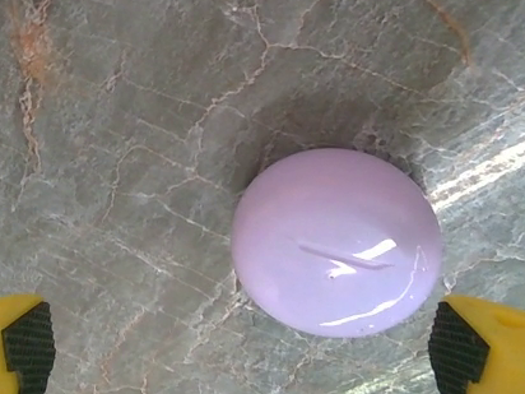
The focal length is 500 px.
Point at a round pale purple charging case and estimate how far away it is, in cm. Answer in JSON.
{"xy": [338, 235], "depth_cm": 10.5}
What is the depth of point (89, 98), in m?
0.13
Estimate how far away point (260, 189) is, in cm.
11.4
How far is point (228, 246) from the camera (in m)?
0.14
